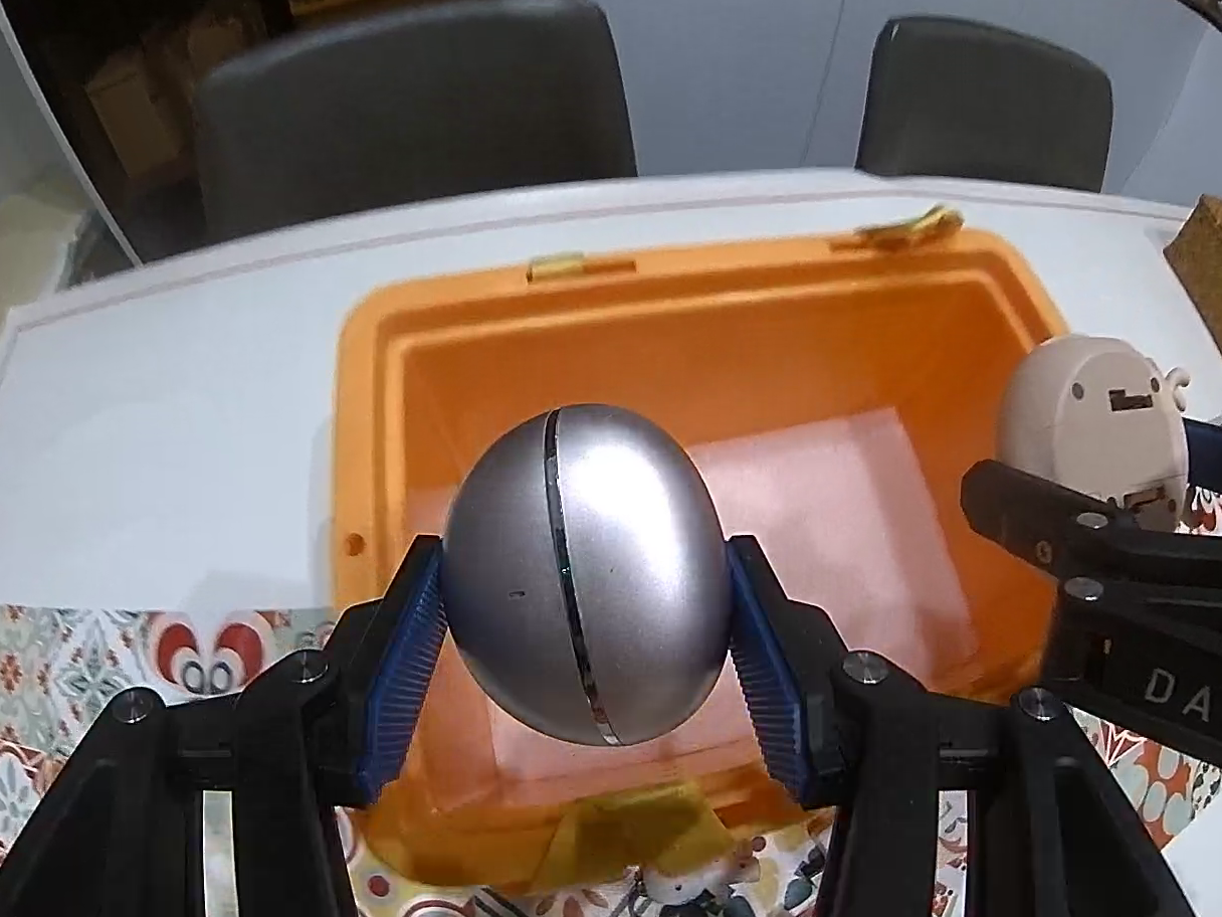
Q: How wide do my fingers need to spread to hold the silver egg at (582, 574) in cm? Digits only.
A: 4.9
Q: Measure how far the orange bin at (744, 339) and the silver egg at (582, 574) are from each other. I need it in cm. Digits only.
A: 17.9
Q: Tell me which of the orange bin at (744, 339) and the silver egg at (582, 574) sits nearer to the lens.
A: silver egg
